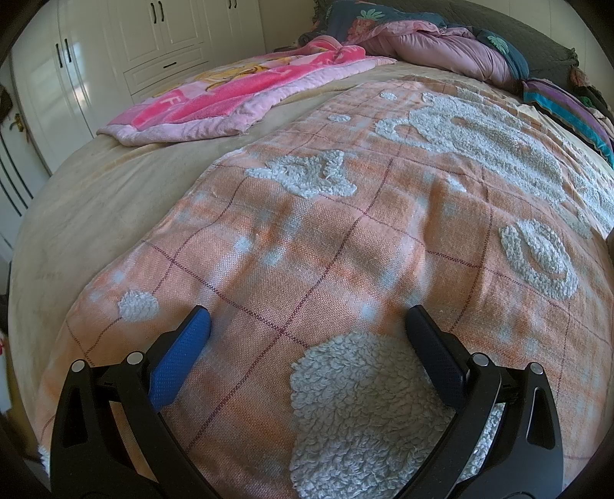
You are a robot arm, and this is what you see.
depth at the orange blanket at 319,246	11.4 cm
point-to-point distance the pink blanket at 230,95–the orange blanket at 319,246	32.8 cm
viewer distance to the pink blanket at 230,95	30.4 cm
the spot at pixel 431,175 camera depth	14.5 cm
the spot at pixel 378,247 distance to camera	11.0 cm
